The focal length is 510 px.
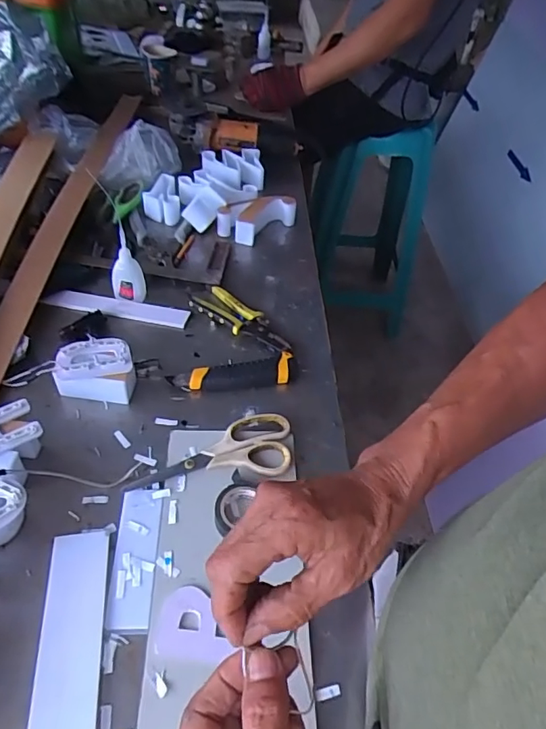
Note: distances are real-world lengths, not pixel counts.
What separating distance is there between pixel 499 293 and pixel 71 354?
71.20 inches

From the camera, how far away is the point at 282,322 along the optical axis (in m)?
0.721

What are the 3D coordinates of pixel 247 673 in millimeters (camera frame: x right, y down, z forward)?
(-14, 167, 278)

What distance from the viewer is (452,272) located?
2.030 meters

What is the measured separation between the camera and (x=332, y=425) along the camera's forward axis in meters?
0.617

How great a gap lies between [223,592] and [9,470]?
31.8 centimetres

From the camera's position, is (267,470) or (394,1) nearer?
(267,470)

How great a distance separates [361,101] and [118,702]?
125.4cm

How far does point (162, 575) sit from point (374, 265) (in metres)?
1.684

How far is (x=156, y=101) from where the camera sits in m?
1.122

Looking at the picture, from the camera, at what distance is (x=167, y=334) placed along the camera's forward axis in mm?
693

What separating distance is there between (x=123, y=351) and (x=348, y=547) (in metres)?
0.395

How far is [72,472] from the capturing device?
0.550 m

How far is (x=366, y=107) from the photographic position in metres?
1.233

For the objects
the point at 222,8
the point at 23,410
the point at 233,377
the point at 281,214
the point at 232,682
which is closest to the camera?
the point at 232,682

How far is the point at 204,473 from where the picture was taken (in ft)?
1.787

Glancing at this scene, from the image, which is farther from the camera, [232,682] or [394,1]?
[394,1]

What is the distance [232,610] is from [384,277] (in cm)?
186.7

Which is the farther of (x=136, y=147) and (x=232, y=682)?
(x=136, y=147)

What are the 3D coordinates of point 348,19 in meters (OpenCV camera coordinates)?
(0.185, -0.847, 1.264)

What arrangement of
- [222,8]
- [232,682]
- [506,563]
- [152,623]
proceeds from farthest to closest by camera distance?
[222,8] → [152,623] → [232,682] → [506,563]

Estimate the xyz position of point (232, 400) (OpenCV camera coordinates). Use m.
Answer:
(-0.050, 0.044, 0.626)

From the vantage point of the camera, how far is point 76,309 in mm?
711
